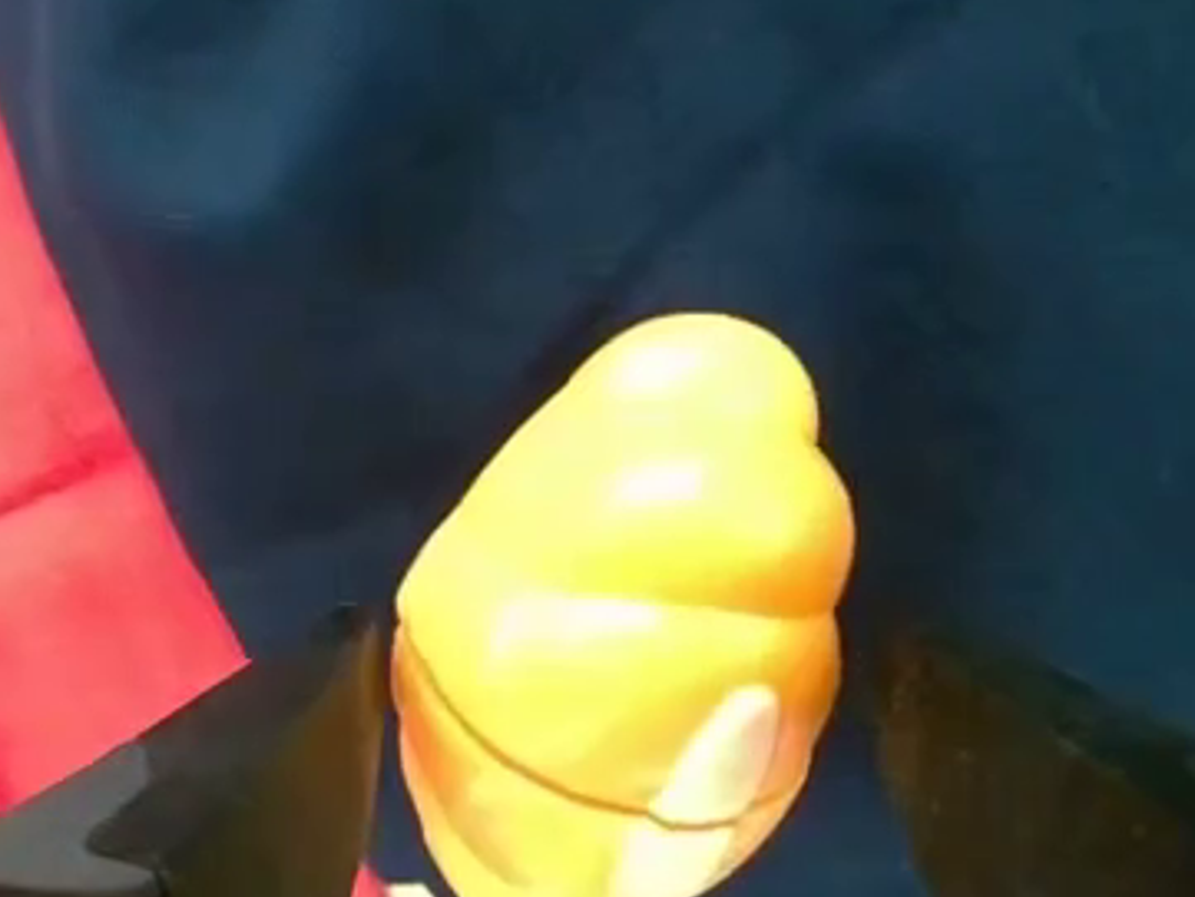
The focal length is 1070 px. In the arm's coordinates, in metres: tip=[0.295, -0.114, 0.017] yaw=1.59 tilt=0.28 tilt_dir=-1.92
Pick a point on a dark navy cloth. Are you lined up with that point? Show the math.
Dark navy cloth: pixel (1113, 259)
Spot straight below the gripper: (641, 642)
Offset right in the image ≈ 0.045 m
Offset up in the image ≈ 0.037 m
Image right, in the arm's axes = (cos(yaw), sin(yaw)) = (cos(1.59), sin(1.59)) = (-0.019, 1.000)
Image up, in the arm's axes = (-sin(yaw), cos(yaw)) = (-1.000, -0.019)
Move = offset right · image right + offset up · image up = 0.045 · (-0.019, 1.000) + 0.037 · (-1.000, -0.019) = (-0.038, 0.044) m
New position = tip + move = (0.295, -0.114) + (-0.038, 0.044) = (0.257, -0.070) m
Length of the move = √((-0.038)² + 0.044²) = 0.058 m
Lined up (within 0.02 m)? 0.058 ≥ 0.02, so no
